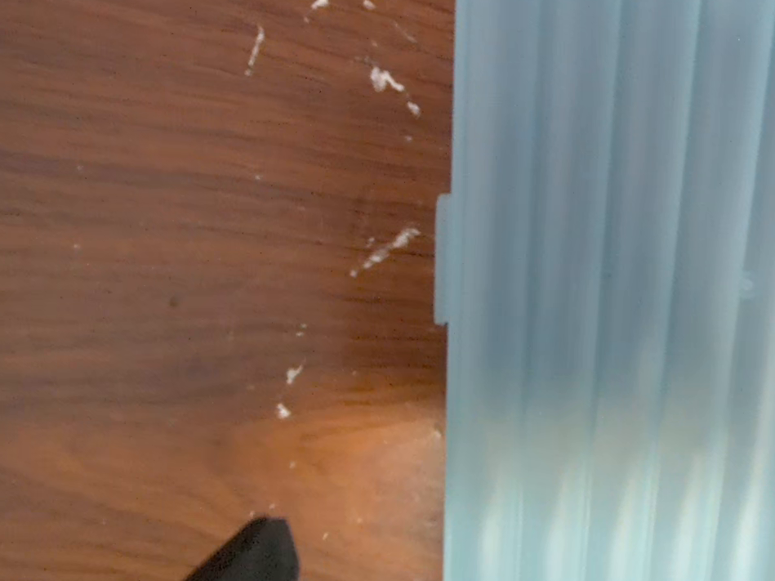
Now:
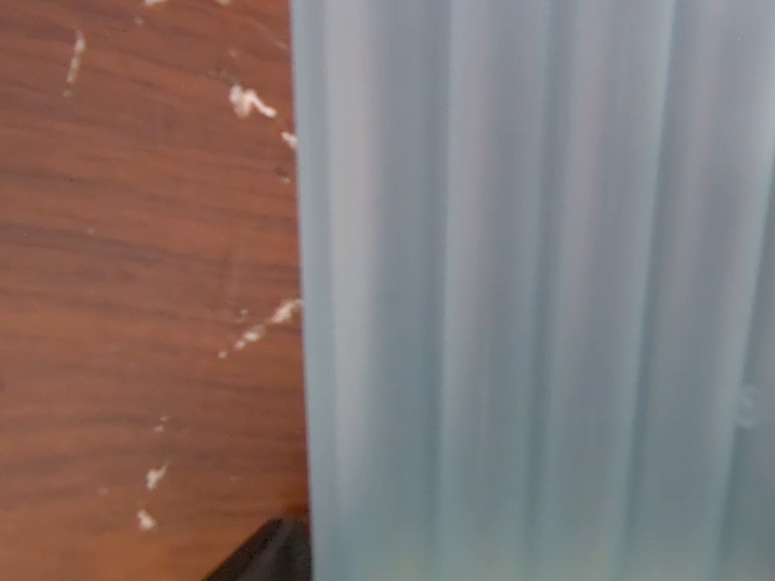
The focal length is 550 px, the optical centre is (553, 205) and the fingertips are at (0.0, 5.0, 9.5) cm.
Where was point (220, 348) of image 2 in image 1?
[351, 268]
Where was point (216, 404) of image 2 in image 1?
[344, 313]
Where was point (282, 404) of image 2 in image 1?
[395, 311]
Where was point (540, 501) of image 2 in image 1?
[602, 357]
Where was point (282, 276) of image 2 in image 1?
[402, 211]
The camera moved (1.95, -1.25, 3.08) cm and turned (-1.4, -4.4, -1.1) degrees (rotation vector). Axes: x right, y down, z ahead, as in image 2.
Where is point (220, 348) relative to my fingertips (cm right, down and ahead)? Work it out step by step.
In image 1: (351, 268)
Lens distortion: small
Corrected for the turn = (351, 268) rotated by (1.4, 4.4, 1.1) degrees = (397, 250)
Shift in x = 397 - 220 = 177 px
Pixels from centre = 397 - 553 = -156 px
Depth = (focal length × move right - pixels from centre × move ahead) / shift = (550 × 1.95 - (-156) × 3.08) / 177 = (1072.5 - (-480.48)) / 177 = 1552.98 / 177 = 8.8 cm
Right of the camera ≈ -5.3 cm
Down from the camera ≈ 2.1 cm
Offset = (right, down, depth) - fingertips = (-5.3, 2.1, 8.8) - (0.0, 5.0, 9.5) = (-5.3, -2.9, -0.7) cm
If I closed now, would that point be between the fingertips? no
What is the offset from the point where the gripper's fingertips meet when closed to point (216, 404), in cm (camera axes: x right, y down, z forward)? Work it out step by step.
In image 1: (344, 313)
Lens distortion: small
Corrected for the turn = (344, 313) rotated by (1.4, 4.4, 1.1) degrees = (390, 293)
Shift in x = 390 - 216 = 174 px
Pixels from centre = 390 - 553 = -163 px
Depth = (focal length × move right - pixels from centre × move ahead) / shift = (550 × 1.95 - (-163) × 3.08) / 174 = (1072.5 - (-502.04)) / 174 = 1574.54 / 174 = 9.0 cm
Right of the camera ≈ -5.6 cm
Down from the camera ≈ 3.0 cm
Offset = (right, down, depth) - fingertips = (-5.6, 3.0, 9.0) - (0.0, 5.0, 9.5) = (-5.6, -2.0, -0.5) cm
If I closed now, would that point be between the fingertips? no
